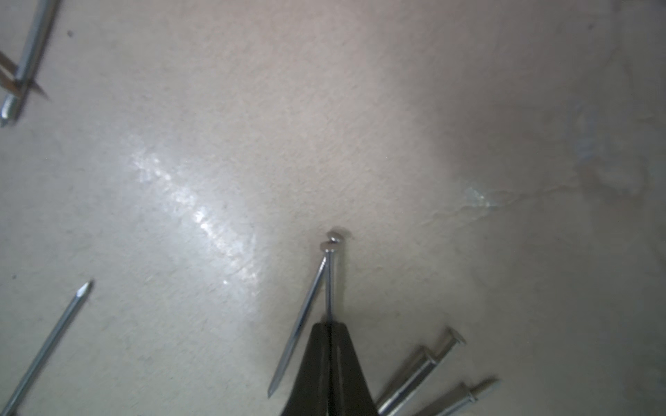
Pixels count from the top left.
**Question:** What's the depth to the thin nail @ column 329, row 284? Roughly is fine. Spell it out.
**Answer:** Nine centimetres

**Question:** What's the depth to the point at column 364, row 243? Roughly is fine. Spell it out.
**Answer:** Nine centimetres

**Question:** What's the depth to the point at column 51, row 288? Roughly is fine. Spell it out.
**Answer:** Nine centimetres

